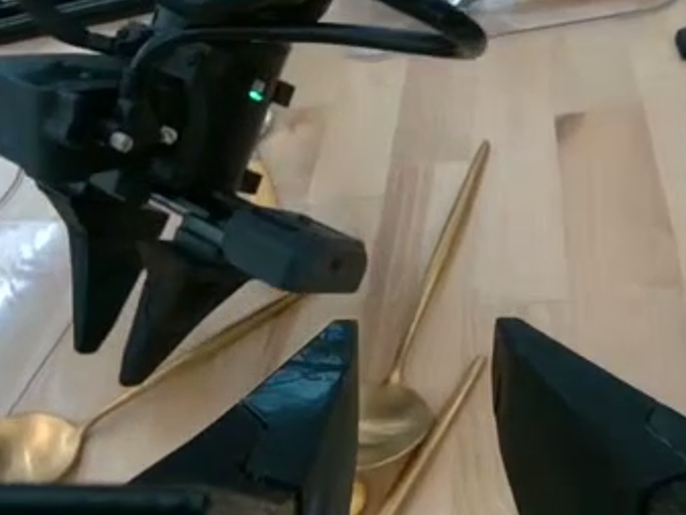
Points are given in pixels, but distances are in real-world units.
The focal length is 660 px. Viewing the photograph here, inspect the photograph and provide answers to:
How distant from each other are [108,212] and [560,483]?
0.248m

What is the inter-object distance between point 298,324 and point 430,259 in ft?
0.238

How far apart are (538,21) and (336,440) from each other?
16.89 inches

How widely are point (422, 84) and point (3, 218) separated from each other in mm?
309

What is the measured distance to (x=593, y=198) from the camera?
325mm

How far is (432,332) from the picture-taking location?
29.7 cm

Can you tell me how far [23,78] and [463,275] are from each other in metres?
0.201

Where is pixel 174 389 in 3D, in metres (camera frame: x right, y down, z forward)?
(-0.080, 0.063, 0.318)

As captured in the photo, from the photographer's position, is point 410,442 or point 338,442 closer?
point 338,442

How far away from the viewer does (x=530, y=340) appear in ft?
0.310

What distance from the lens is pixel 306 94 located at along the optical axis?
46.8cm

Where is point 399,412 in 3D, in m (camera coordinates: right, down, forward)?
(0.023, 0.063, 0.270)

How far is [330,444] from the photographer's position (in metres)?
0.075

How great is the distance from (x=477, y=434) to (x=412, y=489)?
33 mm

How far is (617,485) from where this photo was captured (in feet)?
0.208

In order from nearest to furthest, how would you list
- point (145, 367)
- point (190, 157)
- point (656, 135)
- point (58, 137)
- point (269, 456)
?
point (269, 456) < point (58, 137) < point (190, 157) < point (145, 367) < point (656, 135)

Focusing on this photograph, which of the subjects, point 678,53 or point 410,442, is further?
point 678,53

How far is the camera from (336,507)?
8.4cm

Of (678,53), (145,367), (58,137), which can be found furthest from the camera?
(678,53)

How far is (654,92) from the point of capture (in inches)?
14.40

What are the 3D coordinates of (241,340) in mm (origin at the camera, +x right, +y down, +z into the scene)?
(-50, 41, 326)

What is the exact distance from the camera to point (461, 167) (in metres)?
0.369
